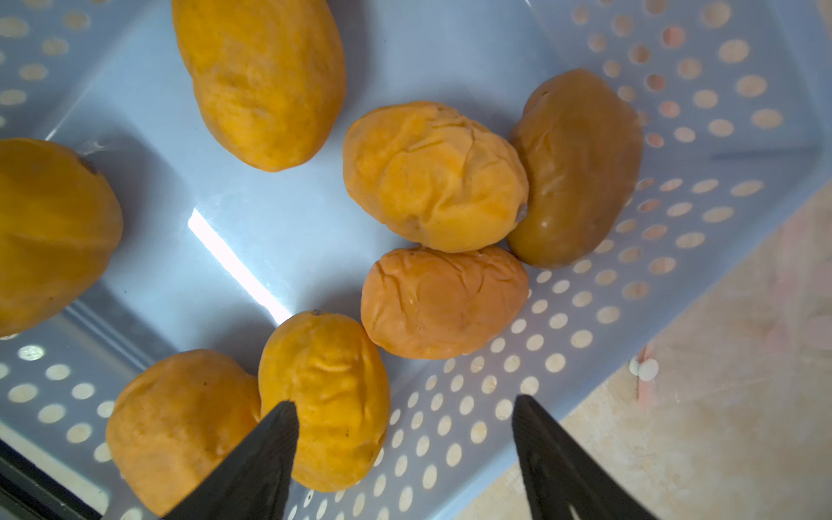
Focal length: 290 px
Operator: Given that the potato won't move, must the basket at 702,135 go left or right to reach it?
Robot: left
Operator: If you start at the potato and move toward the basket at 702,135 in the picture, do you go down or up?
Robot: up
Operator: Would the fingertips undershoot the level of the potato were the gripper moved 4.6 cm forward along its axis?
Robot: No.
